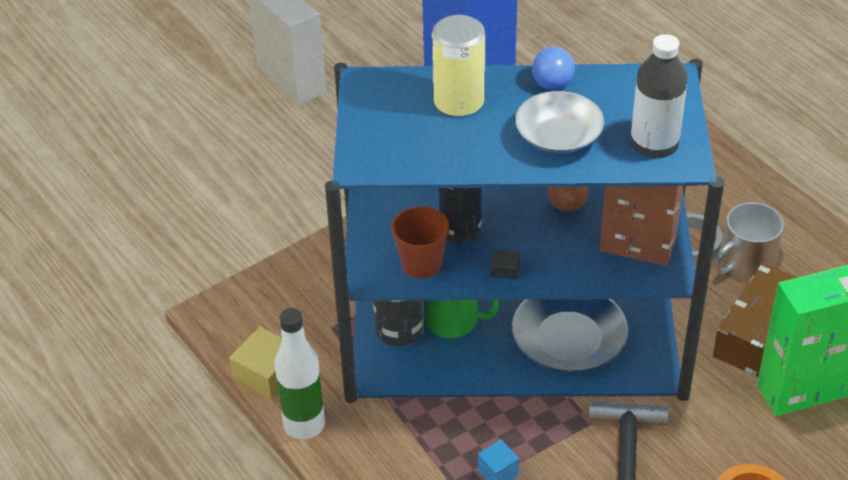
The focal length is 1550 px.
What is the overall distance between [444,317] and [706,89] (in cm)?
208.1

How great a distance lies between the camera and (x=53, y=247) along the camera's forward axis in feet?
12.516

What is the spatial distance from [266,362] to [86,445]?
127.6 centimetres

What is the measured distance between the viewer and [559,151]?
1954 mm

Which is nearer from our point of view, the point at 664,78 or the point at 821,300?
the point at 664,78

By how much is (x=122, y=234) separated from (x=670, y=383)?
194.2 cm

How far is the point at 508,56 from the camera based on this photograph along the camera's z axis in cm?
387.2

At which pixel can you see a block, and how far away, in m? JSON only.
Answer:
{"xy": [505, 264], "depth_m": 2.111}

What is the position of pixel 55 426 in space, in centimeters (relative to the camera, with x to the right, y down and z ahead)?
(-81.5, 41.2, 343.0)

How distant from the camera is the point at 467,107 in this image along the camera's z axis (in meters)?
2.026

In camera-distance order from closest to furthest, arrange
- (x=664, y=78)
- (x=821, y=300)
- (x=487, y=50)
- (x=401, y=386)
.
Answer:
1. (x=664, y=78)
2. (x=821, y=300)
3. (x=401, y=386)
4. (x=487, y=50)

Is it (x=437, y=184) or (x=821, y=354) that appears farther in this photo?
(x=821, y=354)

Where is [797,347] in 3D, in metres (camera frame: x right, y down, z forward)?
(0.510, 0.147, 2.117)

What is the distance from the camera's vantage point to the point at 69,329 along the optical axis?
3627mm

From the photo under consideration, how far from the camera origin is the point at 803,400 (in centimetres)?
221.5

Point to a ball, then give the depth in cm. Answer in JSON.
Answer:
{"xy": [553, 68], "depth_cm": 203.2}

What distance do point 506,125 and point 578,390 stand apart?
17.69 inches

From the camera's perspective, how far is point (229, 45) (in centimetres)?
435.2

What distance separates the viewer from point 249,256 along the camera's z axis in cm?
377.9
